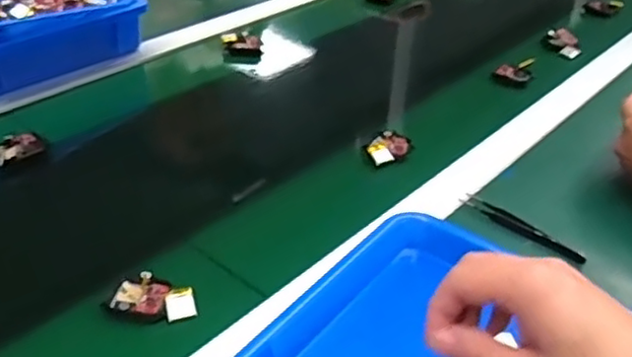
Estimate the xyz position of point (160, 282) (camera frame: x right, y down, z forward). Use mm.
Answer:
(-115, 77, 483)

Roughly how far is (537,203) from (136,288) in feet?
1.309

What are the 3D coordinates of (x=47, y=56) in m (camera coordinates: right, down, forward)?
(-0.292, -0.132, 0.709)

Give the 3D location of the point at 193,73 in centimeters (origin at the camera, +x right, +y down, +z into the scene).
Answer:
(-24.6, -21.1, 130.8)

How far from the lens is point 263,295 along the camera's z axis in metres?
0.492

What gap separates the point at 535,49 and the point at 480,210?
38.0 centimetres

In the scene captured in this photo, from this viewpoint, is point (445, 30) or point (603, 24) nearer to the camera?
point (603, 24)

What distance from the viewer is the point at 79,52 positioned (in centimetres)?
73.8

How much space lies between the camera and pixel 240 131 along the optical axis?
137.6 cm

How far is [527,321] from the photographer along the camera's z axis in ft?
1.073

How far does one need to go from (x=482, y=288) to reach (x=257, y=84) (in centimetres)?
108.5

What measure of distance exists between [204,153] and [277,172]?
6.58 inches

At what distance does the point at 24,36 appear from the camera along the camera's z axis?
67.9 cm

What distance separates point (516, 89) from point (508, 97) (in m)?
0.020

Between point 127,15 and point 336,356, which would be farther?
point 127,15

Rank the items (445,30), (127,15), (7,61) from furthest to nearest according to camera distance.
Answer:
(445,30), (127,15), (7,61)

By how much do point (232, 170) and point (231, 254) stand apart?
2.787ft

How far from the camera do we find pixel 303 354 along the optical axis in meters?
0.426

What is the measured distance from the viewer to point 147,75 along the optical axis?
1262mm

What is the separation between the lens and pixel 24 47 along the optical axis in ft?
2.237

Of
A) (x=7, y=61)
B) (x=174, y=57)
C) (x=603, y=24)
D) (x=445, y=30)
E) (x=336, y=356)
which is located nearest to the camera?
(x=336, y=356)

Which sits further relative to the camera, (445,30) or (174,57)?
(445,30)

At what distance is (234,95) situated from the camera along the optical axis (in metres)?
1.360
